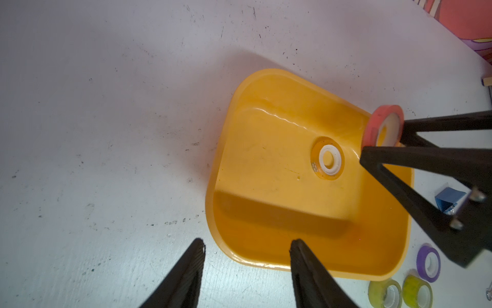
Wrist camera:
sideways move to the yellow-tinted roll at x=328, y=159 (inches; positive means right) = +4.7
TCP to the yellow-tinted roll at x=328, y=159 along tool axis (inches) = 6.1
